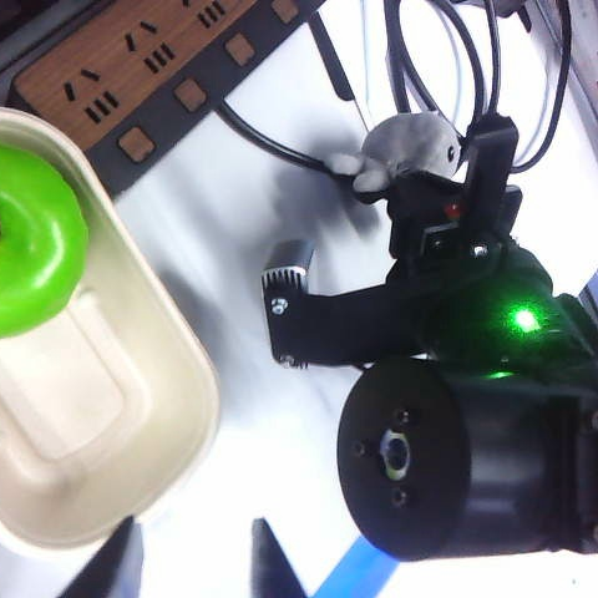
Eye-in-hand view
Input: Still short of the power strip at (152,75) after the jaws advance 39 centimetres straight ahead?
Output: no
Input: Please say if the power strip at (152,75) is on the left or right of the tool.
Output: left
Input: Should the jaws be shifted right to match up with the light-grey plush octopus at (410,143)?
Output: yes
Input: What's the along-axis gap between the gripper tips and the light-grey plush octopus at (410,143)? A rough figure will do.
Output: 10 inches
